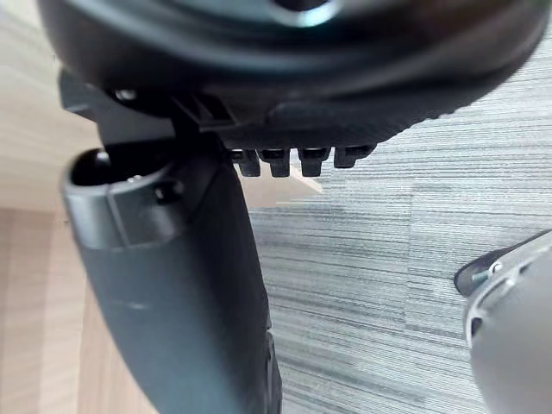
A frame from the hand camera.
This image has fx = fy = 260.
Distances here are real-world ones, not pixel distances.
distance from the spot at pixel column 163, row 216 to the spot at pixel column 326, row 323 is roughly 59.3 centimeters
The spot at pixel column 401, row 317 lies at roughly 51.6 centimeters from the camera.
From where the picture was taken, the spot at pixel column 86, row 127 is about 18.3 centimeters away.
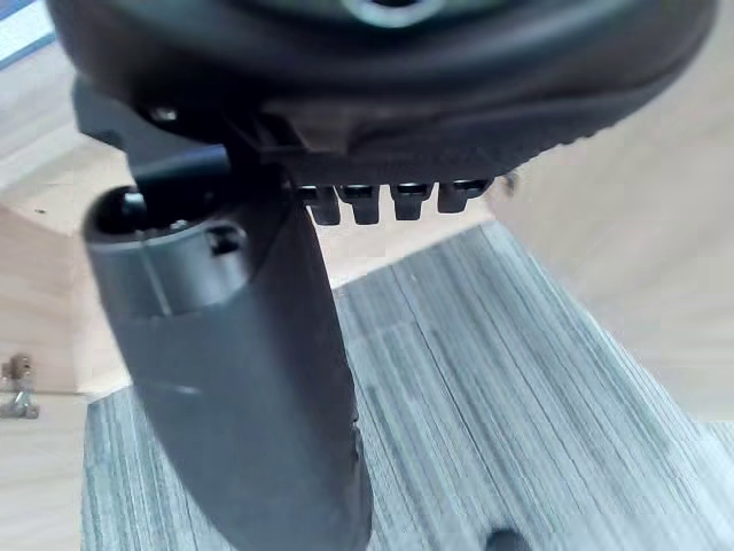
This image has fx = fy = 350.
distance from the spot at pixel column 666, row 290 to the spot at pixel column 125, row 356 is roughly 40.2 centimeters
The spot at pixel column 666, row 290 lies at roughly 31.6 centimeters from the camera.
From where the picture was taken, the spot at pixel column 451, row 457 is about 52.0 centimeters away.
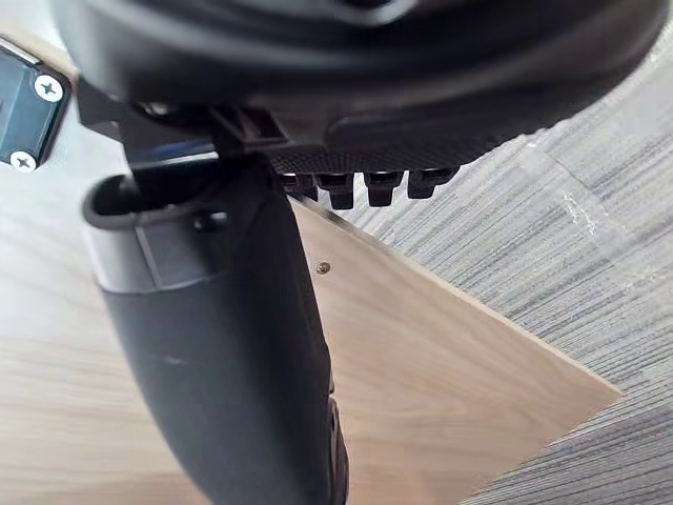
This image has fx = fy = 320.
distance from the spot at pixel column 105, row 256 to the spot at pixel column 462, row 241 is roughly 88.1 centimeters
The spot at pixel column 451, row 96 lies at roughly 4.8 centimeters from the camera.
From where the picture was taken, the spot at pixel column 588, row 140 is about 70.6 centimeters away.
